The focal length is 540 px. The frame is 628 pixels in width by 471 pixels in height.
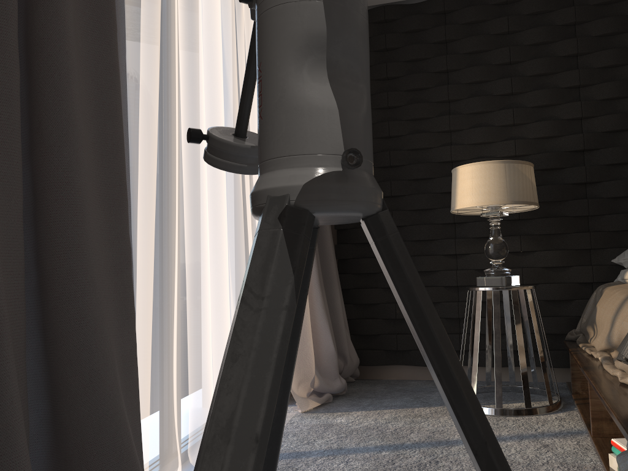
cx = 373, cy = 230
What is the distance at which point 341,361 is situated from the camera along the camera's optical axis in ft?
10.7

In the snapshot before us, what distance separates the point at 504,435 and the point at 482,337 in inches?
44.0

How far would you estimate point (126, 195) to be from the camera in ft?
3.40

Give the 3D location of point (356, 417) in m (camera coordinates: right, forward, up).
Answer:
(-0.08, 2.62, -0.91)

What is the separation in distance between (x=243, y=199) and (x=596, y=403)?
1.63 m

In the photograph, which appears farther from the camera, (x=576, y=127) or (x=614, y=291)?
(x=576, y=127)

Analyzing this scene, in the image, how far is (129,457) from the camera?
2.85 feet

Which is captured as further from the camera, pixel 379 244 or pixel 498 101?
pixel 498 101

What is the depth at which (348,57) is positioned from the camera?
1.32ft

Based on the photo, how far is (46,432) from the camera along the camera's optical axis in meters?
0.88

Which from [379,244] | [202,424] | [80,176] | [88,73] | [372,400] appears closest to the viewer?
[379,244]

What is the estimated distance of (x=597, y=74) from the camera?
327cm

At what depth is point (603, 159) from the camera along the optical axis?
3.23 meters

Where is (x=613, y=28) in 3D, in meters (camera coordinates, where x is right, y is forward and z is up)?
(1.45, 3.25, 1.21)

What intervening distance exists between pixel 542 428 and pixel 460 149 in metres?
1.77

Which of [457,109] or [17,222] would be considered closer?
[17,222]

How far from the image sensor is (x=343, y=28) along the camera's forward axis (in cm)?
40

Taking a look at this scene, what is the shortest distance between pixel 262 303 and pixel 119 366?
29.3 inches

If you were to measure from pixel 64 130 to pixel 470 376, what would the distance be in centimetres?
256

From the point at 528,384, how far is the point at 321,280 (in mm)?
1267

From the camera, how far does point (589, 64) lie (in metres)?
3.30

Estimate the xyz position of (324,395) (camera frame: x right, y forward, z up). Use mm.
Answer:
(-270, 2953, -904)

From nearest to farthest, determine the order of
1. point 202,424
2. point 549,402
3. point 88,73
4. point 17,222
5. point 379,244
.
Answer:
point 379,244
point 17,222
point 88,73
point 202,424
point 549,402
